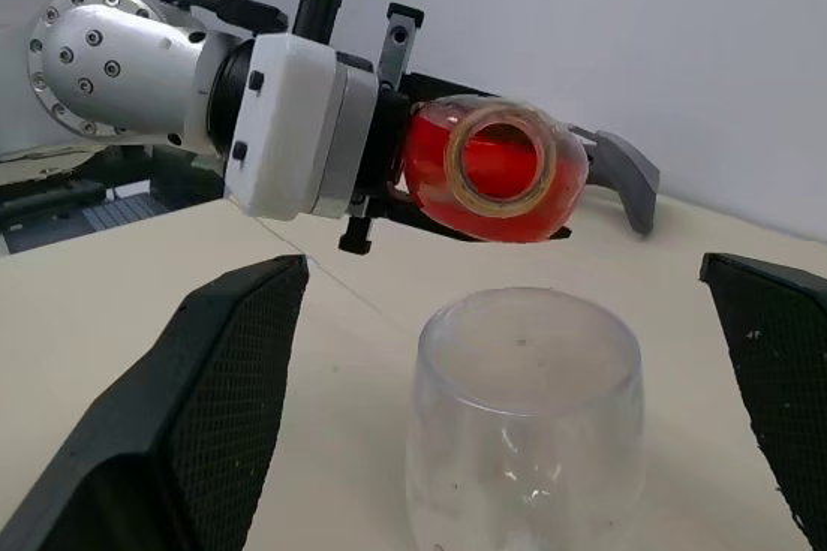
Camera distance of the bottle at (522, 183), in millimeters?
163 mm
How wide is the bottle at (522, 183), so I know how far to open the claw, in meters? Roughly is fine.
0.06 m
